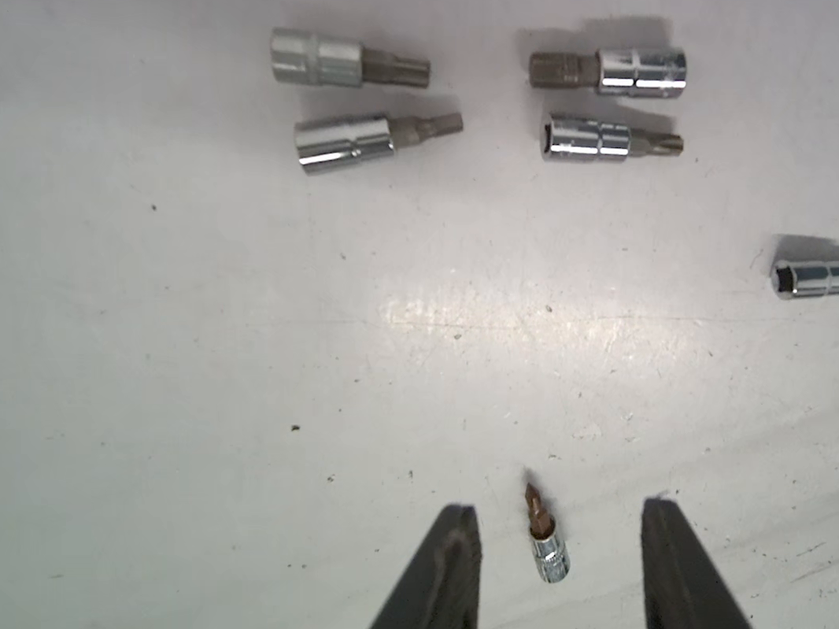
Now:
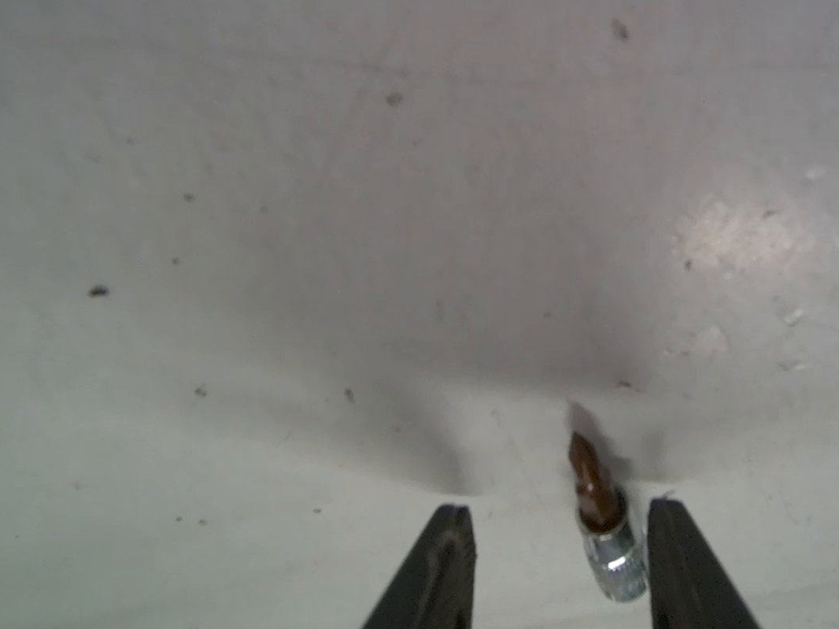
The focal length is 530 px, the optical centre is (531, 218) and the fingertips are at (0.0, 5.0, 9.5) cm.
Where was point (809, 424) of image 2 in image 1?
[644, 469]
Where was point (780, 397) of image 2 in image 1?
[628, 456]
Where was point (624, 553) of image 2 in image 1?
[554, 549]
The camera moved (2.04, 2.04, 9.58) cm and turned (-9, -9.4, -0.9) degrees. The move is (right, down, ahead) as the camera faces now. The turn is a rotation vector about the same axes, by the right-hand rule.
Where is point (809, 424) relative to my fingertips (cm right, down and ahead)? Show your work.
In image 1: (644, 469)
Lens distortion: small
Corrected for the turn = (644, 469) rotated by (9, 9.4, 0.9) degrees = (726, 385)
Disparity in x = 726 − 809 = -83 px
Pixels from centre = 726 − 531 = 195 px
Depth = (focal length × move right − pixels from centre × move ahead) ÷ disparity = (530 × 2.04 − 195 × 9.58) ÷ (-83) = (1081.2 − 1868.1) ÷ (-83) = -786.9 ÷ (-83) = 9.5 cm
Right of the camera ≈ 5.0 cm
Down from the camera ≈ 3.5 cm
Offset = (right, down, depth) − fingertips = (5.0, 3.5, 9.5) − (0.0, 5.0, 9.5) = (5.0, -1.5, 0.0) cm
If I closed now, would that point be between the fingertips? maybe
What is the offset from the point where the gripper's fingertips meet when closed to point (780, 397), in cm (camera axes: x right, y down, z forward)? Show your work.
In image 1: (628, 456)
Lens distortion: small
Corrected for the turn = (628, 456) rotated by (9, 9.4, 0.9) degrees = (710, 372)
Disparity in x = 710 − 780 = -70 px
Pixels from centre = 710 − 531 = 179 px
Depth = (focal length × move right − pixels from centre × move ahead) ÷ disparity = (530 × 2.04 − 179 × 9.58) ÷ (-70) = (1081.2 − 1714.82) ÷ (-70) = -633.62 ÷ (-70) = 9.1 cm
Right of the camera ≈ 4.2 cm
Down from the camera ≈ 2.8 cm
Offset = (right, down, depth) − fingertips = (4.2, 2.8, 9.1) − (0.0, 5.0, 9.5) = (4.2, -2.2, -0.4) cm
If I closed now, would that point be between the fingertips? no
